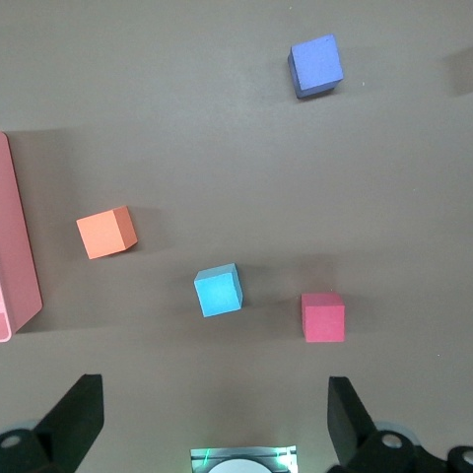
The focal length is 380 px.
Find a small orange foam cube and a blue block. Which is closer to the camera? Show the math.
Small orange foam cube: pixel (107, 234), depth ≈ 56.4 cm
Blue block: pixel (313, 59), depth ≈ 50.5 cm
Compare the depths: 50.5 < 56.4
Answer: blue block
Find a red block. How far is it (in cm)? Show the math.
Position in the image: (322, 309)
Endpoints: (322, 293), (324, 341)
Apparent size = √((324 − 322)² + (341 − 293)²) = 48 px
Actual size ≈ 7.6 cm
Distance from the camera = focal length × actual size / apparent size = 380 × 7.6 / 48 = 60.2 cm
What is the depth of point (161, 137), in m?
0.594
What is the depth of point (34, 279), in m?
0.640
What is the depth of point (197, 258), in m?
0.630
